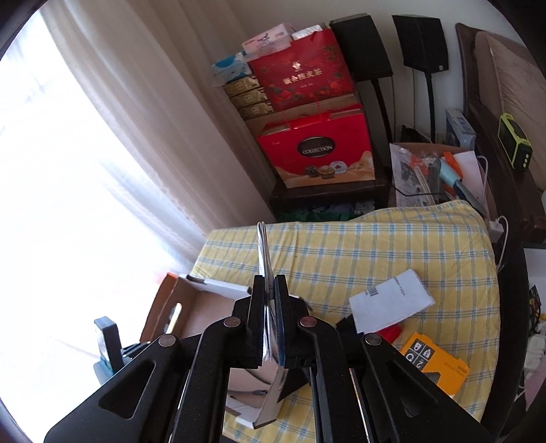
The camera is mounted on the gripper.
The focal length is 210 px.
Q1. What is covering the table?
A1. A yellow checked cloth

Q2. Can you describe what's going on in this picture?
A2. A dark gripper reaches in from the bottom edge over a table with several items on it, including something white and something orange. Behind the table are stacked boxes, some of them red, and black speakers on stands. A pale curtain hangs on the left beside a very bright area.

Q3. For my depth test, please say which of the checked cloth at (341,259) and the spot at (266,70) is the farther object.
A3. The spot at (266,70).

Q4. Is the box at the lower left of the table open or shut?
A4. Open

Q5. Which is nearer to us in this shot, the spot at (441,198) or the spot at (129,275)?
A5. The spot at (441,198).

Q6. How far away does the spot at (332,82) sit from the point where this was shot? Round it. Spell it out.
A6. Forty-seven centimetres.

